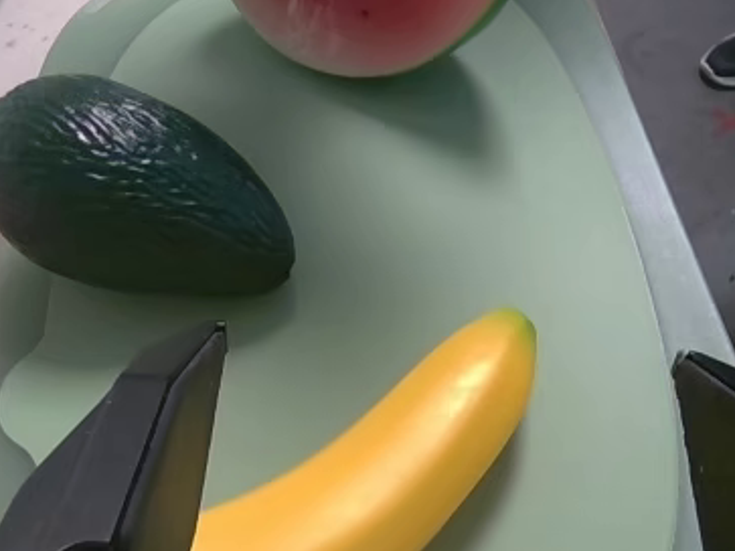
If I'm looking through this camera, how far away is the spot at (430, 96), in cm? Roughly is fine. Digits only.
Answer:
30
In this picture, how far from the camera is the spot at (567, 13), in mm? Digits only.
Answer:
329
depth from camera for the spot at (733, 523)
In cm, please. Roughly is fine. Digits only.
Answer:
10
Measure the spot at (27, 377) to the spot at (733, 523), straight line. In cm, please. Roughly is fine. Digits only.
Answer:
20
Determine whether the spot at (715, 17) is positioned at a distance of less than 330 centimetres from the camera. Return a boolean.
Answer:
true
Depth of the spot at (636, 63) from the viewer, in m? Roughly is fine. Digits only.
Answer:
1.40
